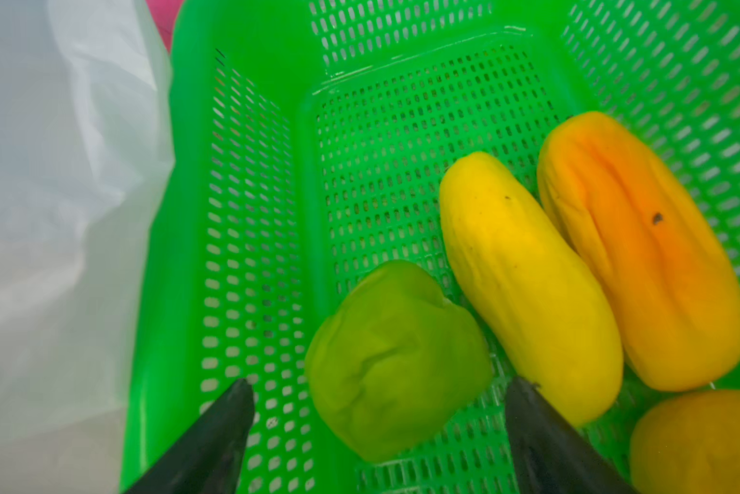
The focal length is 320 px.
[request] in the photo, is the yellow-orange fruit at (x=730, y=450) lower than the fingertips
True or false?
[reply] true
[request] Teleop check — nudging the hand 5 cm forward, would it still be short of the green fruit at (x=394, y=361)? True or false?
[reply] false
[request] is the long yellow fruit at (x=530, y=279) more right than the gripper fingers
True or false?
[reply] true
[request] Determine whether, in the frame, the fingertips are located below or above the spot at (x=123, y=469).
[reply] above
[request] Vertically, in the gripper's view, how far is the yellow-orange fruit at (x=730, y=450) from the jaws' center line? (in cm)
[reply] down 3.5 cm
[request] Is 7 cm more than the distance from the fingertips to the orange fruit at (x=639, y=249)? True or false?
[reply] false
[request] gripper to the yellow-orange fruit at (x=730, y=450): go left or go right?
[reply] right
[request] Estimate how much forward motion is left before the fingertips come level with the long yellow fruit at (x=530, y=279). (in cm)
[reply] 5.2 cm
